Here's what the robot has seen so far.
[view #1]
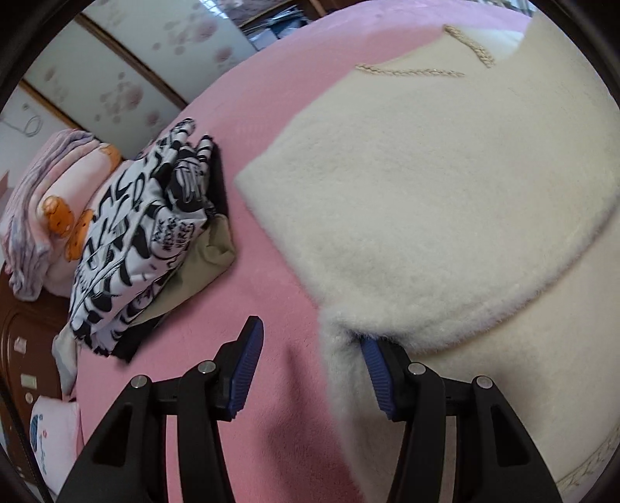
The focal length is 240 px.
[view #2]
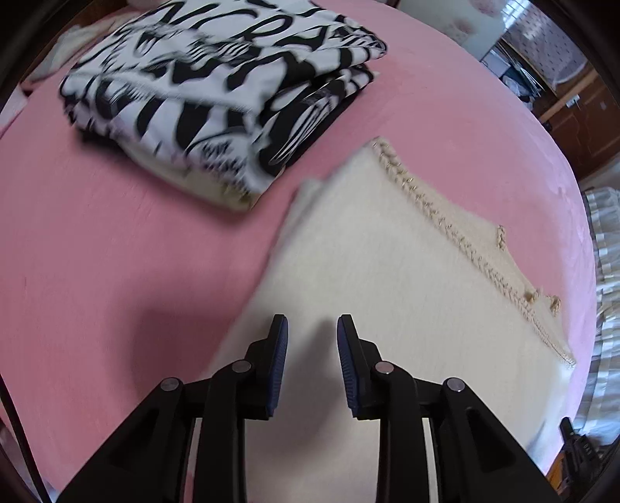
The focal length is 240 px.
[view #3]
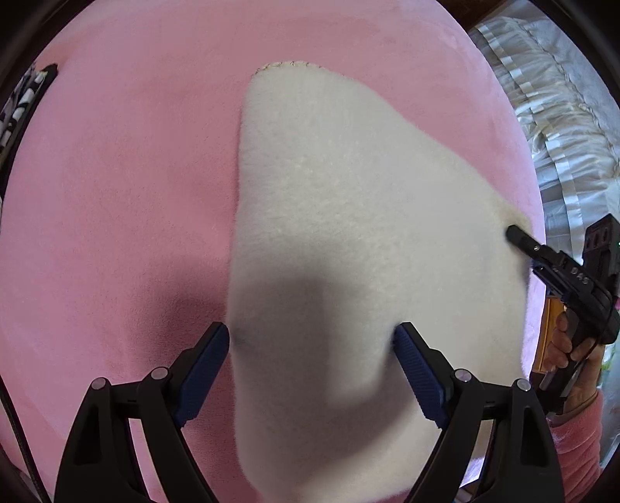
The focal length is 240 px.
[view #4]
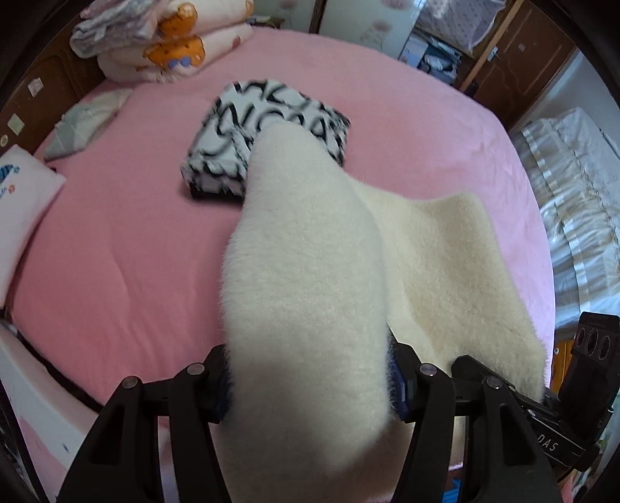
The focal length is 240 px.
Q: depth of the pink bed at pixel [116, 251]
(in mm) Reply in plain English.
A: Maybe 293 millimeters.
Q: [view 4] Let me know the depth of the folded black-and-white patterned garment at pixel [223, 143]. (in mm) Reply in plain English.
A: Roughly 338 millimeters from the viewpoint.
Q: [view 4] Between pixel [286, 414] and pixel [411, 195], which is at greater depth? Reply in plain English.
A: Pixel [411, 195] sits farther back.
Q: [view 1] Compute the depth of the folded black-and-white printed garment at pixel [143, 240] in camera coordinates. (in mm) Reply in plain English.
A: The camera is 146 millimeters from the folded black-and-white printed garment at pixel [143, 240].
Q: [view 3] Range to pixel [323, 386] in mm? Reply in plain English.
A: Its depth is about 121 millimeters.
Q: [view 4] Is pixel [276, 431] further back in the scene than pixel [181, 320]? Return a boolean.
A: False
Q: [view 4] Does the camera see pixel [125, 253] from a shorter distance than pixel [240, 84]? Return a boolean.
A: True
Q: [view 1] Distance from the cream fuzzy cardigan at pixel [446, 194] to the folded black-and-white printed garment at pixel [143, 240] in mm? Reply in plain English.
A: Just about 207 millimeters.
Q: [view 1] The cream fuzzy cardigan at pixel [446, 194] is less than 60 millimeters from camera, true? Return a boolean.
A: False
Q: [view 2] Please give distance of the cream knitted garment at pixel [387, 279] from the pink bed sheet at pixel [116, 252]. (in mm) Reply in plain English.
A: It's about 170 millimeters.
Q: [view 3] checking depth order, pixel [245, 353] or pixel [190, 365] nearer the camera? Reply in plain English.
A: Pixel [190, 365] is in front.
